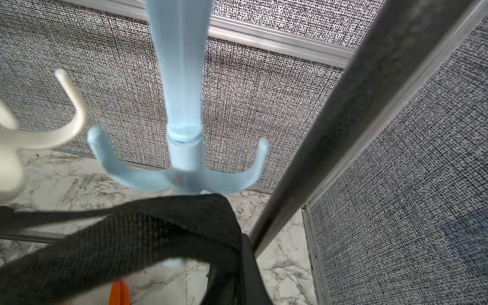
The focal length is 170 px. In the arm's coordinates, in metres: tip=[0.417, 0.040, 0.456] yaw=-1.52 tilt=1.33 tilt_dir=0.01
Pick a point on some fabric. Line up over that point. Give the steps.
Fabric: pixel (400, 215)
Spot straight below the gripper: below the picture
Offset right in the picture ~ 0.369 m
Offset up in the picture ~ 0.146 m
Picture right, in the arm's axes = (cos(yaw), sin(yaw)) = (cos(-1.52), sin(-1.52)) = (0.051, -0.999)
Picture up, in the arm's axes = (-sin(yaw), cos(yaw)) = (0.999, 0.051)
Move = offset right * picture right + offset up * picture up = 0.369 * (0.051, -0.999) + 0.146 * (0.999, 0.051) = (0.165, -0.361) m
Target = tip + move = (0.417, 0.040) + (0.165, -0.361) = (0.582, -0.321) m
Distance to move = sqrt(0.165**2 + (-0.361)**2) = 0.397 m
Lined up to begin with (within 0.02 m)? 0.397 >= 0.02, so no
